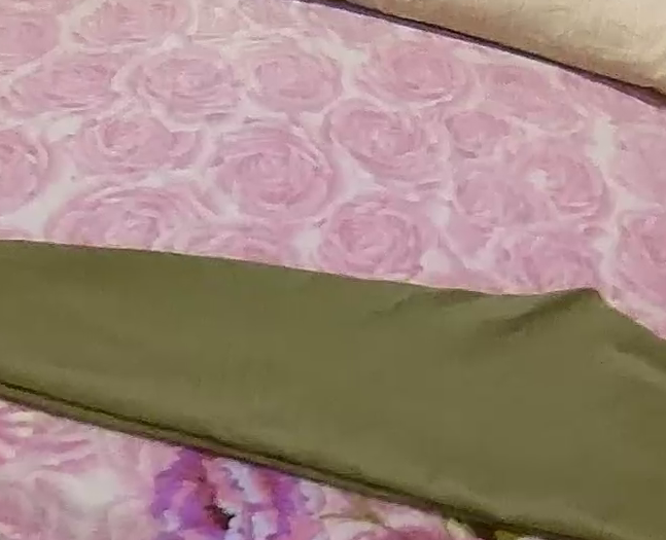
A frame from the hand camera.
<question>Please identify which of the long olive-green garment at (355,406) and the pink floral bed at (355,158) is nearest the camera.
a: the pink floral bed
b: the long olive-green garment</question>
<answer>b</answer>
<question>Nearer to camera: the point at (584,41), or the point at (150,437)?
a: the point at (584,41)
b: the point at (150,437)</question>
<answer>b</answer>
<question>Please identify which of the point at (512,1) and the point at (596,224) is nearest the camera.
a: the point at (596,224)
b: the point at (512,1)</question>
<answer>a</answer>
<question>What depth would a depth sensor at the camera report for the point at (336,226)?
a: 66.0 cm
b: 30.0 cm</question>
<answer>a</answer>
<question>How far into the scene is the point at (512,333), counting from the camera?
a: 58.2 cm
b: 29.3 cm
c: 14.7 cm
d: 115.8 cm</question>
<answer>a</answer>
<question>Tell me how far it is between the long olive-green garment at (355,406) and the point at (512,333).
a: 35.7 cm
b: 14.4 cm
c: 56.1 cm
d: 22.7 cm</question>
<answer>b</answer>
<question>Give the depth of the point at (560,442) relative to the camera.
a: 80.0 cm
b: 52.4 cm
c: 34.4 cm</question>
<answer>b</answer>
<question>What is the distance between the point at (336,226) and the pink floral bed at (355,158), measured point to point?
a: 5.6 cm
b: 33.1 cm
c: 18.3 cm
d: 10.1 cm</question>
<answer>d</answer>
